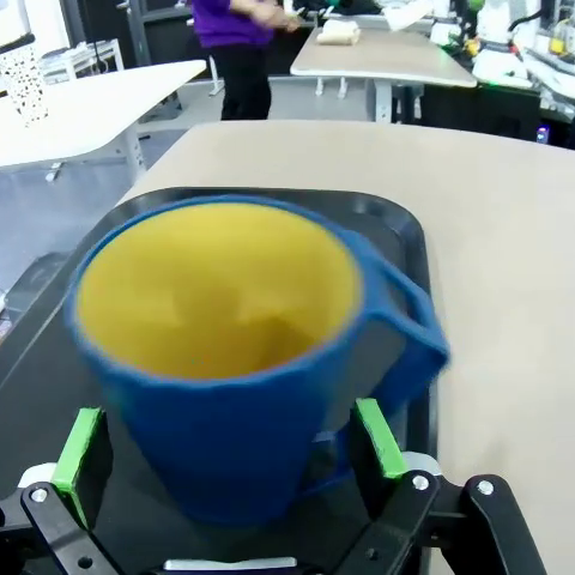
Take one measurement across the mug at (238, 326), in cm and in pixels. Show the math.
True span ~ 8.5 cm
Edge pixels: (141, 215), (323, 423)
Span in the image = sqrt((323 - 141)**2 + (423 - 215)**2) = 276 px
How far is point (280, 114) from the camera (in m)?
3.064
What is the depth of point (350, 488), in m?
0.178
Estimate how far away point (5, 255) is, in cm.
209.8
